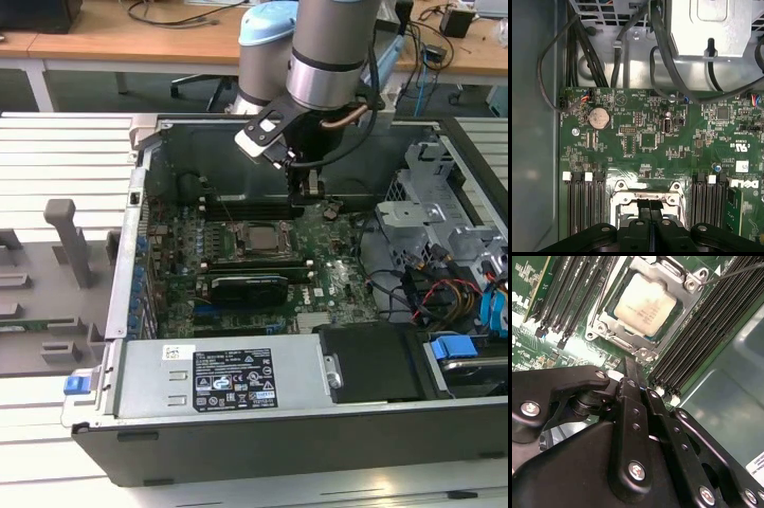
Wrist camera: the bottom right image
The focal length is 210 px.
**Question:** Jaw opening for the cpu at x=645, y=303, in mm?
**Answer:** 44 millimetres

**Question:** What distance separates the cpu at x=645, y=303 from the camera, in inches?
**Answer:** 7.0 inches

